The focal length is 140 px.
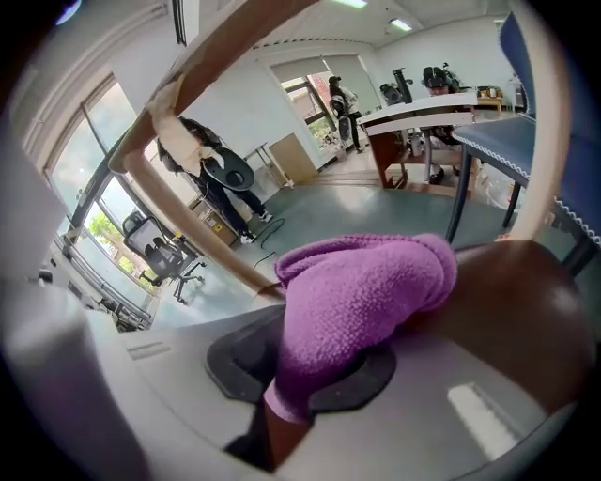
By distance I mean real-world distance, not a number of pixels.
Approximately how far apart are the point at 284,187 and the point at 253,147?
0.844 meters

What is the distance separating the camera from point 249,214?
2.084 m

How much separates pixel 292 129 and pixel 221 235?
221.9 centimetres

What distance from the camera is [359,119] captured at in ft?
2.035

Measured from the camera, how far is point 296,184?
7.088ft

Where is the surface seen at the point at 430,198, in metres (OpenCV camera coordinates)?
(0.675, -0.218, 0.594)

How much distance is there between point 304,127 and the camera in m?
2.310

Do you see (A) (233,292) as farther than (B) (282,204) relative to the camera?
No

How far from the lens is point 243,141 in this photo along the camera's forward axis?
6.289 feet

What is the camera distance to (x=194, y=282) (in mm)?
1576

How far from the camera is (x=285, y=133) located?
2.193 m

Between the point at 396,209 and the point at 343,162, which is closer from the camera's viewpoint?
the point at 396,209

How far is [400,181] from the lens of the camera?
101.0 cm

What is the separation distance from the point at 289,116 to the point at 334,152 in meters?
1.110

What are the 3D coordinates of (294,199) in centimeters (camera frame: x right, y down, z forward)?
(-10.9, -46.0, 160.1)

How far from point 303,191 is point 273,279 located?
1184 millimetres

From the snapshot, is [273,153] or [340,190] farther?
[273,153]
